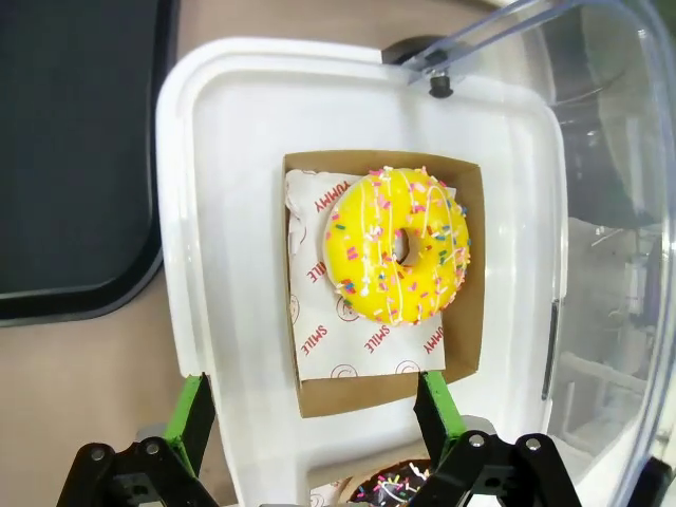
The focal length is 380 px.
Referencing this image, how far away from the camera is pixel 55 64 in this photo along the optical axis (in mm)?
156

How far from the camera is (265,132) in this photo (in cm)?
20.4

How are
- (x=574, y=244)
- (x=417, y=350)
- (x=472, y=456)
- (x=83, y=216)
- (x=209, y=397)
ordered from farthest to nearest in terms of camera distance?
1. (x=574, y=244)
2. (x=417, y=350)
3. (x=83, y=216)
4. (x=209, y=397)
5. (x=472, y=456)

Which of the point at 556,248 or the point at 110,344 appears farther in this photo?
the point at 556,248

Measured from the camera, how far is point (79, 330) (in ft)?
0.600

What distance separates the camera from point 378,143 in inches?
9.08

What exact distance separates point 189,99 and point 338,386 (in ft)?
0.595

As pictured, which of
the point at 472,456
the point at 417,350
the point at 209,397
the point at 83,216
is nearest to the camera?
the point at 472,456

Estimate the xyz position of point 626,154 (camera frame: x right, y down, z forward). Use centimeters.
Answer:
(32.6, -12.3, 34.1)

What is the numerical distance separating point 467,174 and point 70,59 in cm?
25.3

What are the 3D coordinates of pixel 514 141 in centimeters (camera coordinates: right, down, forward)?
(13.6, -9.5, 27.1)

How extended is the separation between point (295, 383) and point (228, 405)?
45 mm

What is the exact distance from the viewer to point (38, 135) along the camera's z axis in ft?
0.523

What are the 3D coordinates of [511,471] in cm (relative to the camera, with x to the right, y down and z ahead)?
(4.4, 5.5, 8.3)

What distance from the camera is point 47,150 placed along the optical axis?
0.534ft

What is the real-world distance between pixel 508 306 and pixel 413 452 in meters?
0.137

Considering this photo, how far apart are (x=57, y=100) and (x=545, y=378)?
41.9 centimetres

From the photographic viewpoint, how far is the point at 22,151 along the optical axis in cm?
15.7

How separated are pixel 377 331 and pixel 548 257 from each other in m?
0.167

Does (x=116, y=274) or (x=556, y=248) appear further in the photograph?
(x=556, y=248)

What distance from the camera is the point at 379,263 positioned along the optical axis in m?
0.197

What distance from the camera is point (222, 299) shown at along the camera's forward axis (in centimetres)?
20.6

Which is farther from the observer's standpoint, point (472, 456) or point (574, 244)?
point (574, 244)
